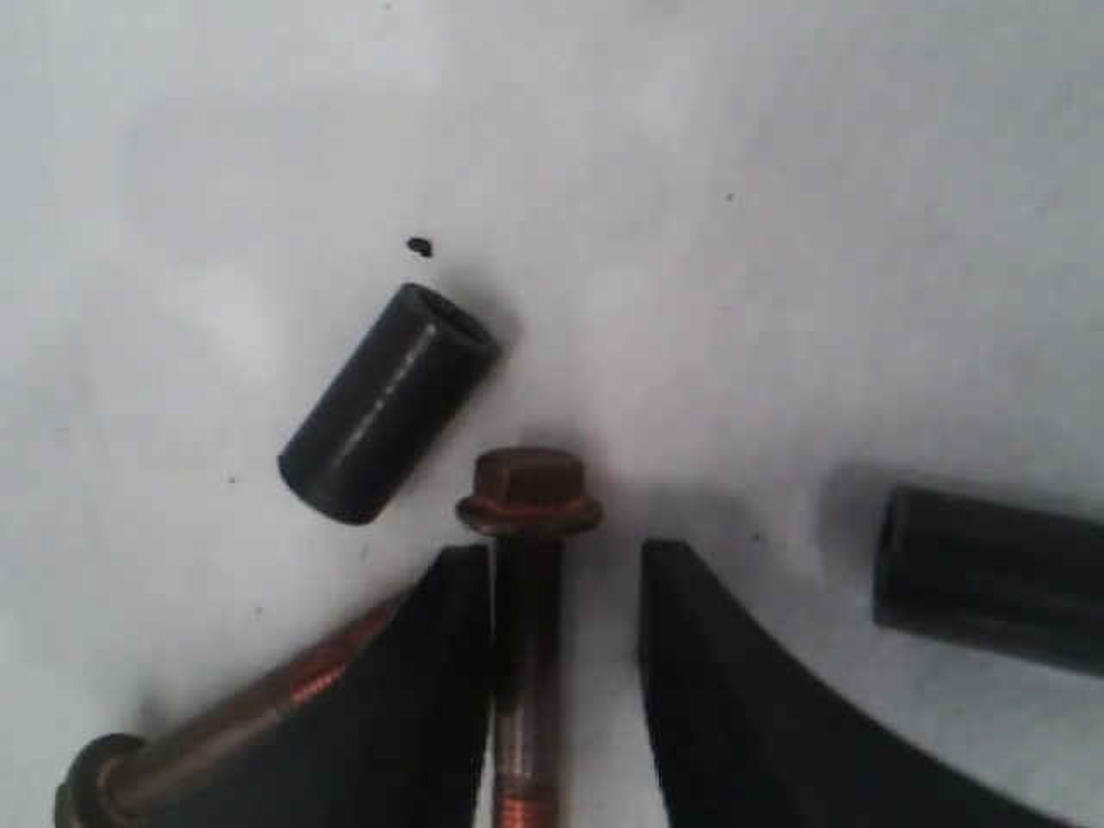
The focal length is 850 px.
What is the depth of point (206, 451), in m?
0.139
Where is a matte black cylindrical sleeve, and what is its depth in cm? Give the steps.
Pixel: (388, 401)
Edges: (315, 510), (460, 308)
Size in pixels = sqrt((460 - 315)^2 + (510 - 308)^2) = 249 px
Physical size: about 3.5 cm
Distance = focal length * physical size / size in pixels = 850 * 3.5 / 249 = 11.9 cm
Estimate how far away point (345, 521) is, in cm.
12.0
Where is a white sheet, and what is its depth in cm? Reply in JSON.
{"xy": [778, 206], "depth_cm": 11.4}
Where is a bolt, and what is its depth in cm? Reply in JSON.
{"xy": [526, 578], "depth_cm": 11.4}
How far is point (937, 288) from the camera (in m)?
0.109
